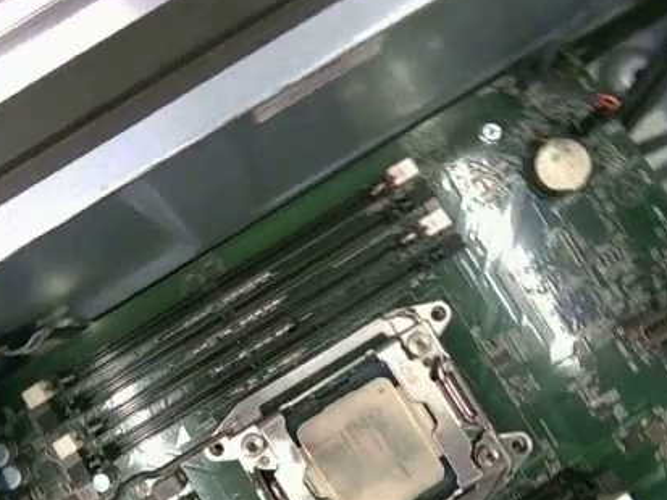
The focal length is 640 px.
1. Straight-line distance, the spot at (176, 226) to the spot at (557, 360)? Answer in millimeters. Leave out the unit.
147
2. Is the spot at (176, 226) nearer than 100 millimetres to the camera or not? True or false?
false
3. Tell me if the spot at (247, 347) is nearer to the camera than 500 millimetres. True or false?
true
4. Camera-to-spot at (506, 62) range? Answer in millimeters. Leave out the unit.
244
5. The spot at (359, 341) — depth? Answer in millimeters. Leave out the unit.
232
6. In terms of distance from the camera, by what margin does the spot at (432, 123) exceed the spot at (133, 178)? Answer in millimeters. Leave out the unit.
160
7. From where this photo was taken, how far away is the spot at (557, 360)? Answer in millimeters. Leave out the unit.
240
